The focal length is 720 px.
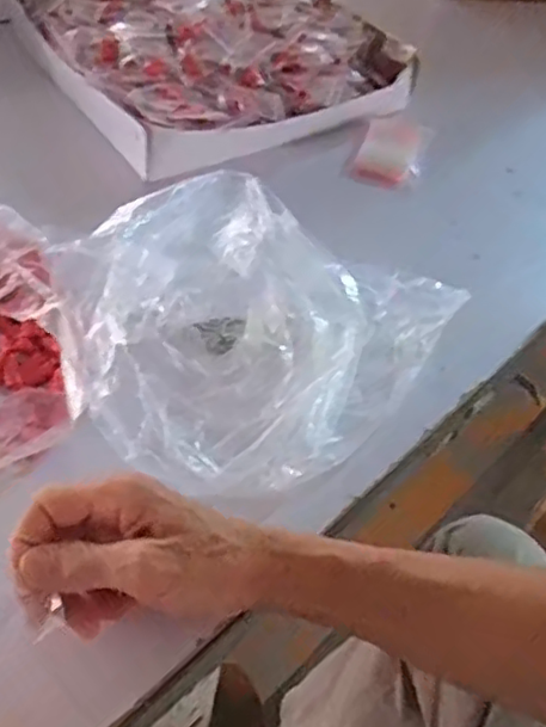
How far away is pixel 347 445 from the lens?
0.494 m

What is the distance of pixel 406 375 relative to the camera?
0.534 m

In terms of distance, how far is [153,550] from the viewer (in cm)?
34.8

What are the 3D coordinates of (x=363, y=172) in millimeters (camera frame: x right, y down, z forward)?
(94, -197, 744)

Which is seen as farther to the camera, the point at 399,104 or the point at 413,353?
the point at 399,104

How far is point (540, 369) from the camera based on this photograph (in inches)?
63.66

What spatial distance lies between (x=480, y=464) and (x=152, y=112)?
1119 mm

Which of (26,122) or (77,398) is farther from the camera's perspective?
(26,122)

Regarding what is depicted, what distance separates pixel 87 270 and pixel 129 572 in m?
0.208

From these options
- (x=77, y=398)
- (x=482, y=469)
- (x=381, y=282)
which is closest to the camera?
(x=77, y=398)

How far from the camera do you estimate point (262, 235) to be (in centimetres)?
54.3

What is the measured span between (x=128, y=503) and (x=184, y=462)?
0.236 feet

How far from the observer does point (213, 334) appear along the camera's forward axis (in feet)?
1.812

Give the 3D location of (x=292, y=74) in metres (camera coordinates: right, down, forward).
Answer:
(0.020, -0.296, 0.730)

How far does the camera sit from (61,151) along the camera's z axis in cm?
96.9

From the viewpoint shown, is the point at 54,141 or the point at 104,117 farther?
the point at 54,141

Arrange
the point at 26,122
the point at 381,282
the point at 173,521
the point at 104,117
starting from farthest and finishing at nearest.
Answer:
1. the point at 26,122
2. the point at 104,117
3. the point at 381,282
4. the point at 173,521

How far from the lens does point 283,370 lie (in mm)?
504

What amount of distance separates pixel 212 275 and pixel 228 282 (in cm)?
1.6

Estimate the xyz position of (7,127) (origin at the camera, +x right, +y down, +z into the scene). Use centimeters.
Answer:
(-35.4, -31.5, 94.0)

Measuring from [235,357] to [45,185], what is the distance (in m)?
0.597

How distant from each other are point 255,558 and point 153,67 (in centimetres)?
52.9

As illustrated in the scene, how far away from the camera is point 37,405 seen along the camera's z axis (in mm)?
482
